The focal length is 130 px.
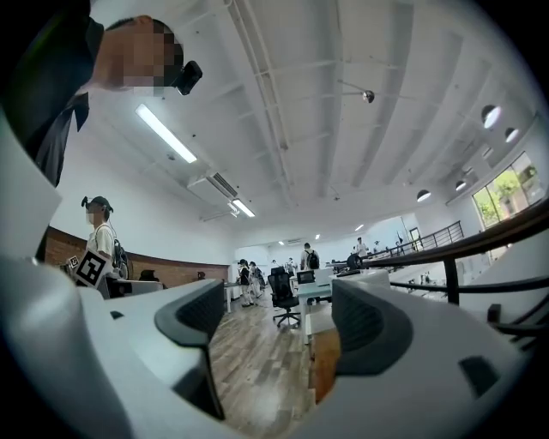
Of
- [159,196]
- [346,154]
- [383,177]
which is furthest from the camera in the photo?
[383,177]

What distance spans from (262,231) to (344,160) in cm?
377.3

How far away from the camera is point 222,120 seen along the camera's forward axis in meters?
1.848

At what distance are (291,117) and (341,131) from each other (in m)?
1.134

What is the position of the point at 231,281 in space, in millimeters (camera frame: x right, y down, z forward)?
(-1665, 2474, 4523)

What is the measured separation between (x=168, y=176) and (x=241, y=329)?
11.958 ft

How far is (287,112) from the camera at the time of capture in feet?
6.530

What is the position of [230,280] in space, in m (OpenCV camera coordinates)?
(-1.700, 2.443, 4.529)

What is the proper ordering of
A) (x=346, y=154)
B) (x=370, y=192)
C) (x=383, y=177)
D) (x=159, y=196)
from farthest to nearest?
1. (x=370, y=192)
2. (x=383, y=177)
3. (x=346, y=154)
4. (x=159, y=196)

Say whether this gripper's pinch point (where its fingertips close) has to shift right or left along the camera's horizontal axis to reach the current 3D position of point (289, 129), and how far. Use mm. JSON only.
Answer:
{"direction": "right", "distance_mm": 308}

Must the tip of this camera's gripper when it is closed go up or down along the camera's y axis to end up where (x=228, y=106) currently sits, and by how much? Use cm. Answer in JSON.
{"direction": "up", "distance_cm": 184.9}

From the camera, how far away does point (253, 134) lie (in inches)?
87.70

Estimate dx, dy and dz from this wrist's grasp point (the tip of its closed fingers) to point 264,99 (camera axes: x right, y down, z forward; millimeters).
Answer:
(-148, -1897, 1488)

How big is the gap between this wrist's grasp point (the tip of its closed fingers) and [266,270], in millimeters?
5517

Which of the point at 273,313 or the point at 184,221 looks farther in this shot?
the point at 184,221

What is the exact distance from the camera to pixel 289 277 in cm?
276.2

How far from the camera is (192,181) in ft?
7.584

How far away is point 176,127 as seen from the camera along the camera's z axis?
1.683 metres

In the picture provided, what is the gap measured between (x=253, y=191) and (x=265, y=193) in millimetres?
394

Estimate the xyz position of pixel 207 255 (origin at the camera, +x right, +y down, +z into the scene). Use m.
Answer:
(-2.125, 1.194, 3.721)

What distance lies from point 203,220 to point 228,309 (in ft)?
8.865

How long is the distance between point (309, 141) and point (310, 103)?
2.874 feet

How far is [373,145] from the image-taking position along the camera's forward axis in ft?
9.003

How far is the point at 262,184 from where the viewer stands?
364.7cm

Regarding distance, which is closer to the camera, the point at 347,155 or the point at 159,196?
the point at 159,196

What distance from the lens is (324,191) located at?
446.5cm

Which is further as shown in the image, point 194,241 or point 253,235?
point 253,235
